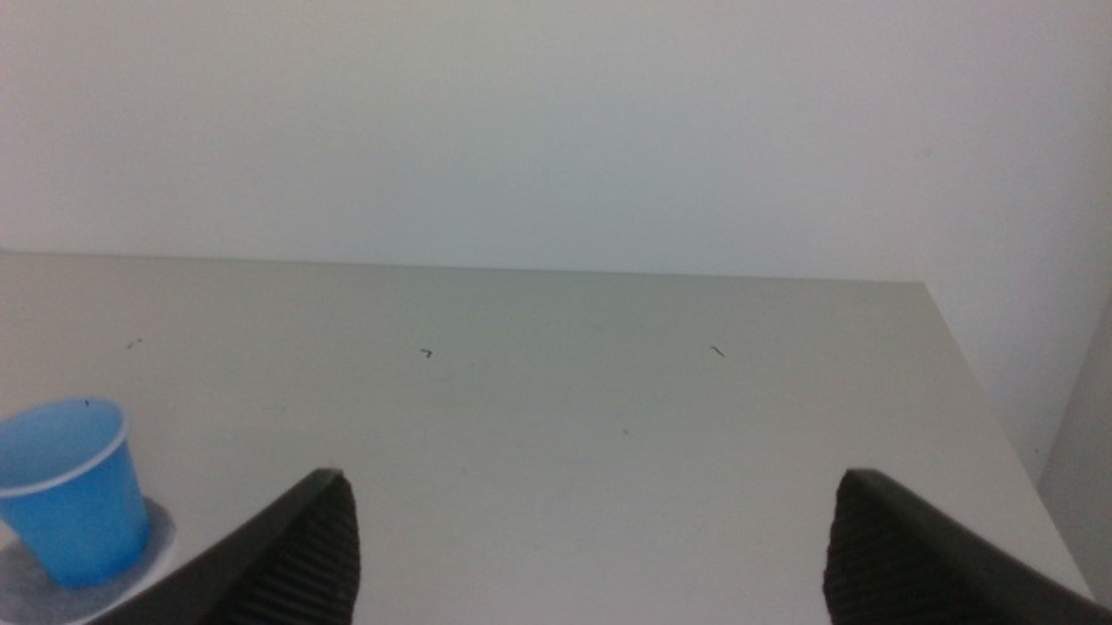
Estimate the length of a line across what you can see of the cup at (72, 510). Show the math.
Physical size ≈ 9.1 cm
Edge pixels: (47, 405), (91, 586)
Apparent size = √((91 - 47)² + (586 - 405)²) = 186 px
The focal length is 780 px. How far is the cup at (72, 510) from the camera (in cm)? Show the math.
Distance from the camera = focal length · physical size / apparent size = 780 · 9.1 / 186 = 38.2 cm
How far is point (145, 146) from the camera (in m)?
0.647
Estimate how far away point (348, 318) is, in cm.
58.8
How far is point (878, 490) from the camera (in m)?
0.105
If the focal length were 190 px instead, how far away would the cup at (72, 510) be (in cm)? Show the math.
Distance from the camera = focal length · physical size / apparent size = 190 · 9.1 / 186 = 9.3 cm
